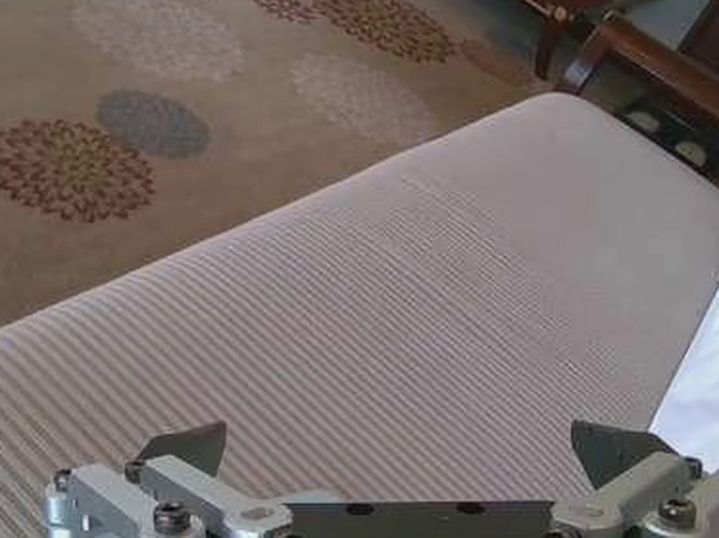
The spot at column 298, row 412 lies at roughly 62 cm from the camera.
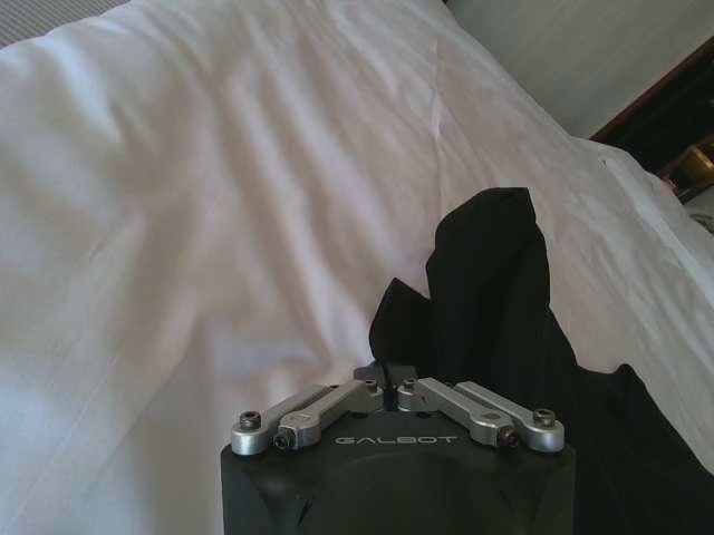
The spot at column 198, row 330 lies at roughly 18 cm from the camera.
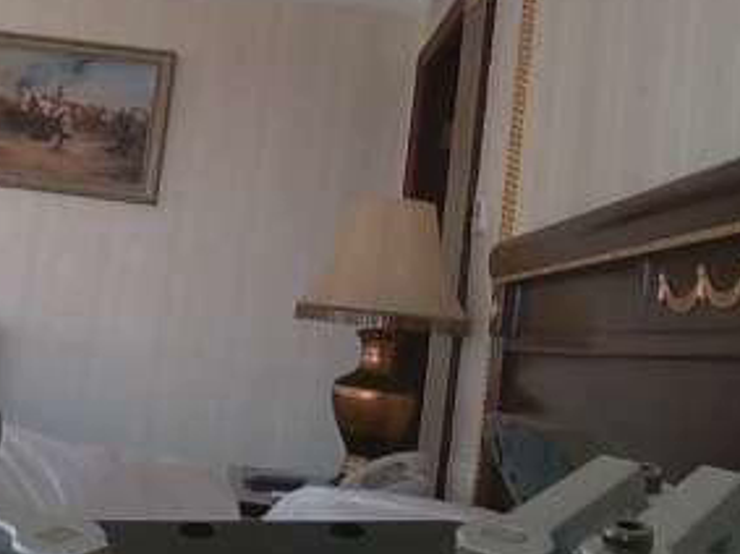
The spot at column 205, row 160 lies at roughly 384 cm from the camera.
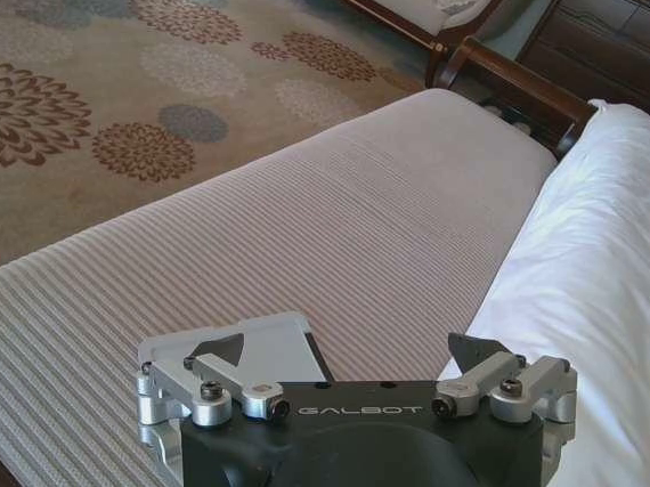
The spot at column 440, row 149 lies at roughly 106 cm from the camera.
